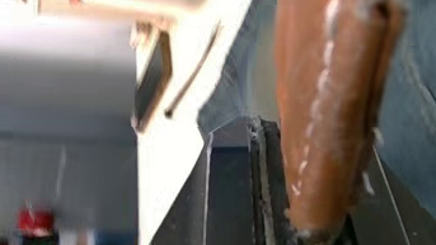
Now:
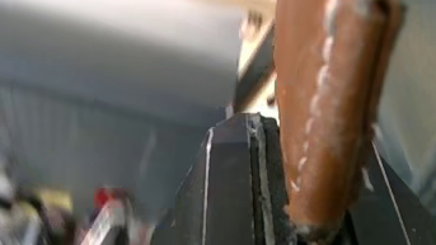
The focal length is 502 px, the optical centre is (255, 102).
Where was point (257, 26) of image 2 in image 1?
[147, 33]
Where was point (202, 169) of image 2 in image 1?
on the gripper
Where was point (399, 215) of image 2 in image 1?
on the gripper
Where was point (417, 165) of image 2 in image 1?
hidden
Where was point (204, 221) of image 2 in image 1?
on the gripper
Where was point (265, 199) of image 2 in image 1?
on the gripper
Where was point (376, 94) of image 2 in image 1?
on the gripper
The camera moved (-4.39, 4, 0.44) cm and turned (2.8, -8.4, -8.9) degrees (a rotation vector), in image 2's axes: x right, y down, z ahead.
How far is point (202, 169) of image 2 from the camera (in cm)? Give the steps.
Same point in image 1: it moves with the camera, so can't triangulate
Depth by eye ~ 7.0 cm
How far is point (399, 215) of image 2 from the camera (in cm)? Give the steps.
Same point in image 1: it moves with the camera, so can't triangulate
Depth by eye ~ 6.5 cm
